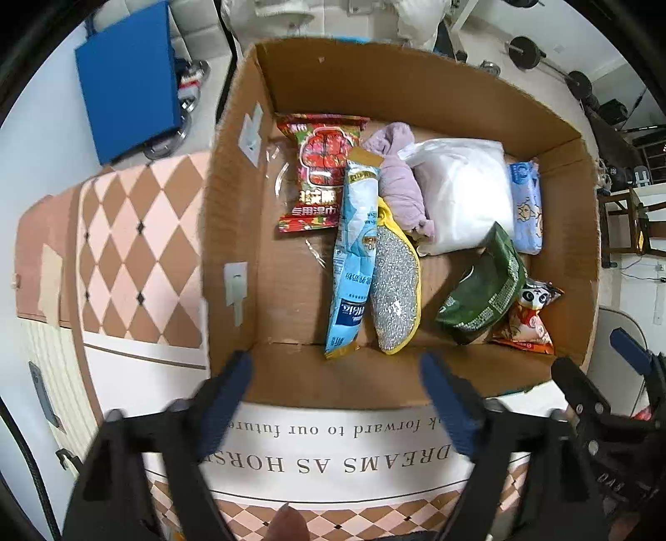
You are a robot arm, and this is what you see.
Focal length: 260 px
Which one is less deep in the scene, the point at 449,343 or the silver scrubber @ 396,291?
The silver scrubber @ 396,291
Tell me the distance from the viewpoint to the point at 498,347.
23.2 cm
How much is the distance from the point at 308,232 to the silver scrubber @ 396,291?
9.6 cm
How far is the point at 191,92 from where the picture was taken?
45.9 cm
